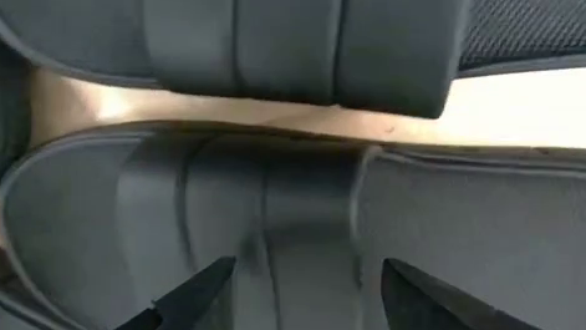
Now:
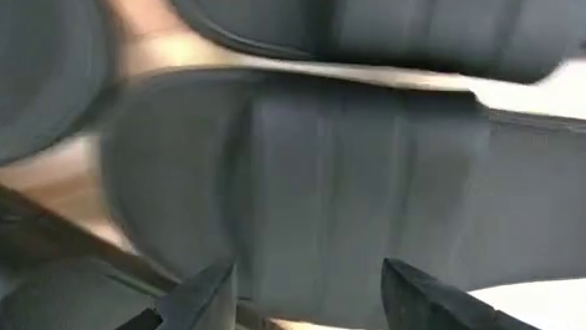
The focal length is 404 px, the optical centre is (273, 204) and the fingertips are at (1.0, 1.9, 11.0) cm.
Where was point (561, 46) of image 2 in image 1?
[444, 72]
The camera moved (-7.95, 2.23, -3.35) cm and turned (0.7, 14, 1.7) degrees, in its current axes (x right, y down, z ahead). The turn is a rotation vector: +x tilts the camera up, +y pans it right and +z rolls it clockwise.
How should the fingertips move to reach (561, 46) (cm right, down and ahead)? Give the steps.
In image 1: (444, 72)
Lens distortion: small
With the camera's turn undone = (444, 72) rotated by (-0.7, -14, -1.7) degrees = (333, 83)
Shift in x = 333 − 561 = -228 px
Pixels from centre = 333 − 273 = 60 px
Depth = (focal length × move right − pixels from centre × move ahead) ÷ shift = (404 × (-7.95) − 60 × (-3.35)) ÷ (-228) = (-3211.8 − (-201)) ÷ (-228) = -3010.8 ÷ (-228) = 13.2 cm
Right of the camera ≈ 9.6 cm
Down from the camera ≈ -5.2 cm
From the fingertips = (right, down, depth) − fingertips = (9.6, -5.2, 13.2) − (1.0, 1.9, 11.0) = (8.6, -7.1, 2.2) cm
Between the fingers? no
